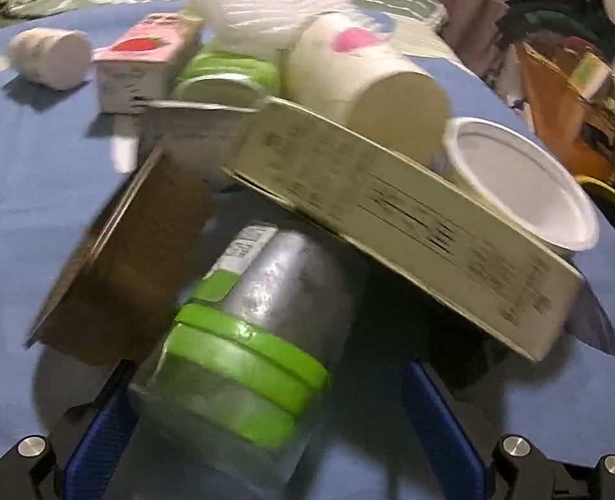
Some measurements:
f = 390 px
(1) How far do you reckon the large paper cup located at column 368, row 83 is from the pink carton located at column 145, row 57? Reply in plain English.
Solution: About 147 millimeters.
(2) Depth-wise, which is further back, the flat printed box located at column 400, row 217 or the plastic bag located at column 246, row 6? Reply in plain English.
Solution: Probably the plastic bag.
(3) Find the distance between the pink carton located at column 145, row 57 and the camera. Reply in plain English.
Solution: The pink carton located at column 145, row 57 sits about 206 millimeters away.
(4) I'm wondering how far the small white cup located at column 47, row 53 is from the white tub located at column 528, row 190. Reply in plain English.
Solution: Somewhere around 334 millimeters.
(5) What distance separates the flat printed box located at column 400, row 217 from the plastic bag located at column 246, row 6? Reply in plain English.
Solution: It's about 158 millimeters.
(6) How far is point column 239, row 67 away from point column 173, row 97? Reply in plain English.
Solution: About 36 millimeters apart.
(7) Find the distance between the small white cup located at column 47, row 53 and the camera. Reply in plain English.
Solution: I'd estimate 212 millimeters.
